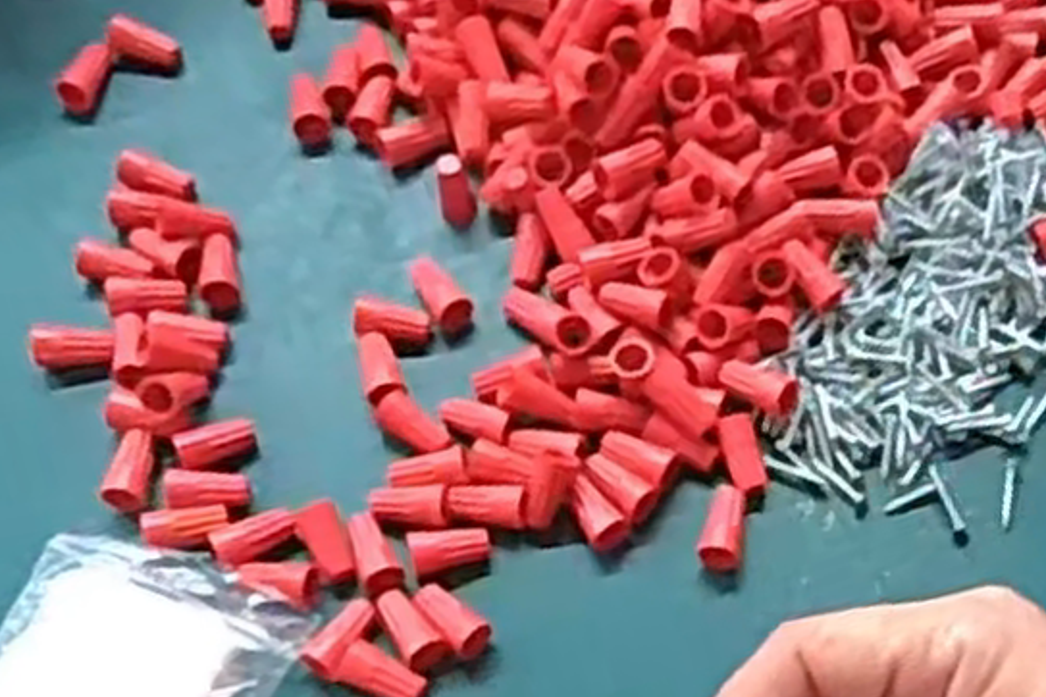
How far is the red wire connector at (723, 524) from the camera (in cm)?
39.6
